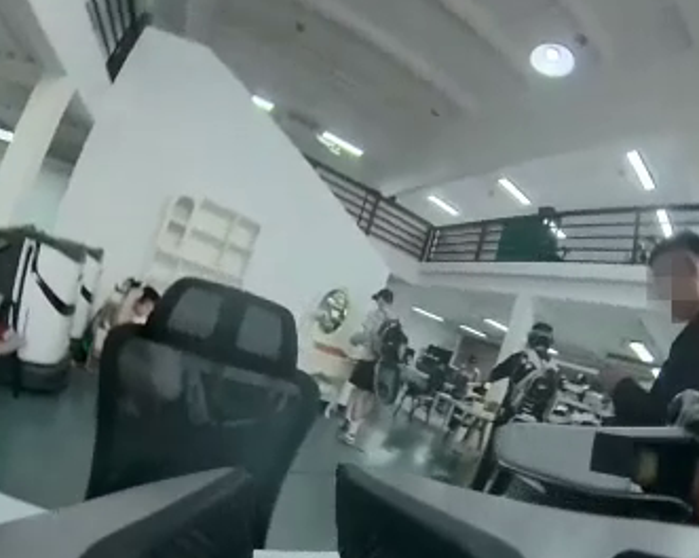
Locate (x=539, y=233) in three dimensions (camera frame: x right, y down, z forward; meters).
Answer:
(3.202, -0.793, 5.168)

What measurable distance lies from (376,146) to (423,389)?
5.049 m

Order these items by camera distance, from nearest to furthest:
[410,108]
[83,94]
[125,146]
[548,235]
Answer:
1. [83,94]
2. [125,146]
3. [548,235]
4. [410,108]

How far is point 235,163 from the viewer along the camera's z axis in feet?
11.265

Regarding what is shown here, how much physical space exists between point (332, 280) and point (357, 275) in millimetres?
404

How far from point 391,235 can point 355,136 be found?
7.600 ft

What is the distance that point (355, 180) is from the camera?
6.501m

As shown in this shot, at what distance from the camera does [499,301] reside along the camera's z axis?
17.530 feet

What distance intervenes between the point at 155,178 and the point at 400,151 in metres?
5.406

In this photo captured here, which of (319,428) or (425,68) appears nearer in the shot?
(319,428)

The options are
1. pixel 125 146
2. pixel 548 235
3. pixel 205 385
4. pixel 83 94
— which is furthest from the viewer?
pixel 548 235

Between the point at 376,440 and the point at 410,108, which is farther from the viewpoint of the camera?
the point at 410,108

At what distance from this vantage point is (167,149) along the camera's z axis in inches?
120.11

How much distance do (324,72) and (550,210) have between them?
4871mm

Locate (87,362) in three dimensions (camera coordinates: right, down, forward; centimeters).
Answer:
(-252.1, 78.3, 239.7)

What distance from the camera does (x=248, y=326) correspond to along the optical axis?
69.8cm

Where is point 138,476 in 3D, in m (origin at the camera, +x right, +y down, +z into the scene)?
(-0.452, 0.435, 0.525)

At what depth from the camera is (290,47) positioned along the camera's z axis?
5383 millimetres

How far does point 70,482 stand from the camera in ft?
3.401

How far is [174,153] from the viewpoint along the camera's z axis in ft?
10.123

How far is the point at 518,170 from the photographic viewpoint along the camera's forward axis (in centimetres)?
608.4

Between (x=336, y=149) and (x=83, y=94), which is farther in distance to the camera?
(x=336, y=149)

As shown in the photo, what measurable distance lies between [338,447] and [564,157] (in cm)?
626.3
